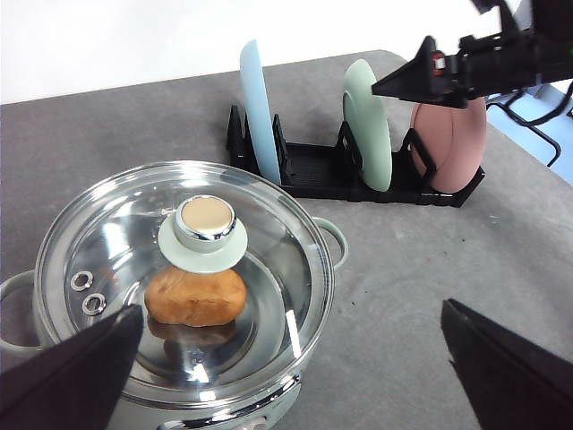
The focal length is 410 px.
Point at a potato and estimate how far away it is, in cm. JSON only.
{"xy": [180, 296], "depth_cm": 37.2}
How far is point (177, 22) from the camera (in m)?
0.703
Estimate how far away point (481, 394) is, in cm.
9.5
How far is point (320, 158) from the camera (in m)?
0.711
